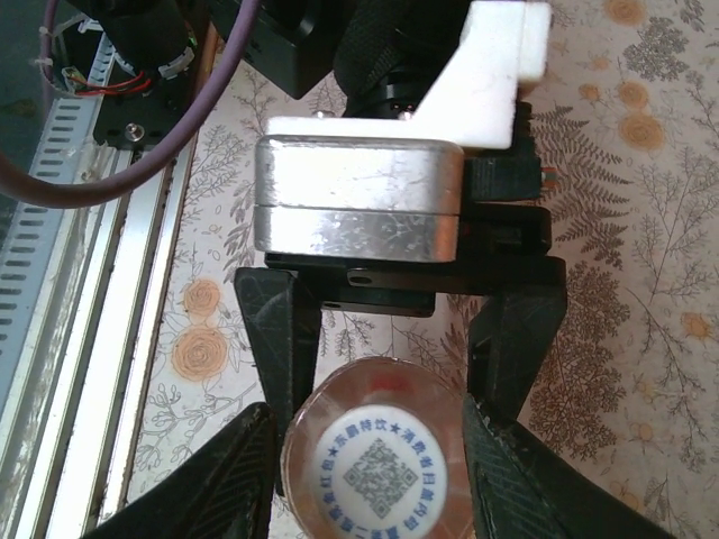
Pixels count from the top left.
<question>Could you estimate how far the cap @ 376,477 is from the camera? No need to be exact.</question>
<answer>9 cm</answer>
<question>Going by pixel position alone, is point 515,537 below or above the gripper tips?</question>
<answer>below</answer>
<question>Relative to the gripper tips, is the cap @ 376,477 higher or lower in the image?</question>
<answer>lower</answer>
